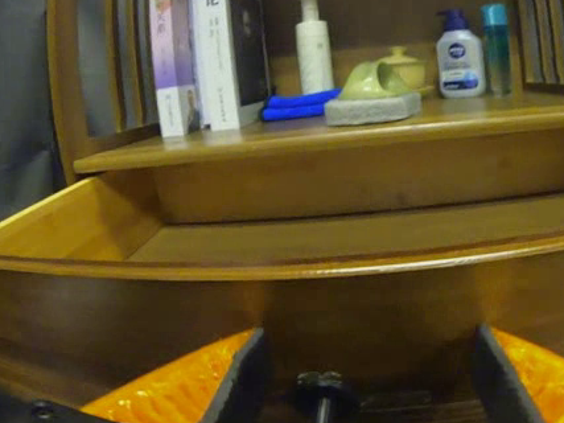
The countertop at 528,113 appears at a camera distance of 30.6 centimetres.
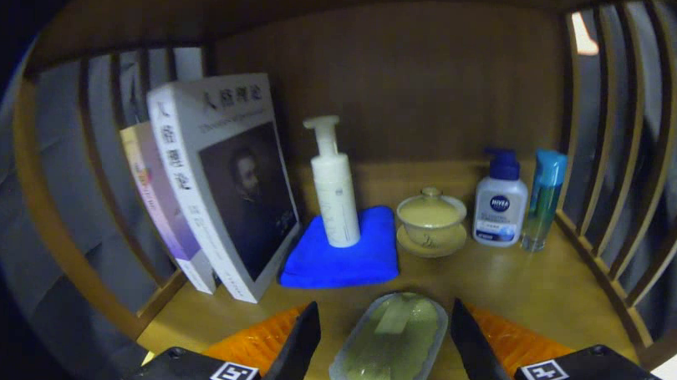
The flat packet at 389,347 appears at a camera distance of 15.7 centimetres.
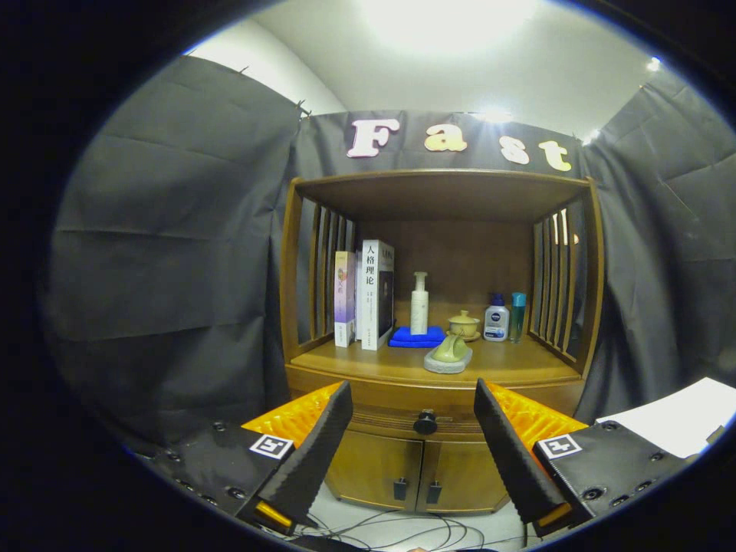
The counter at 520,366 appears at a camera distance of 36.2 centimetres.
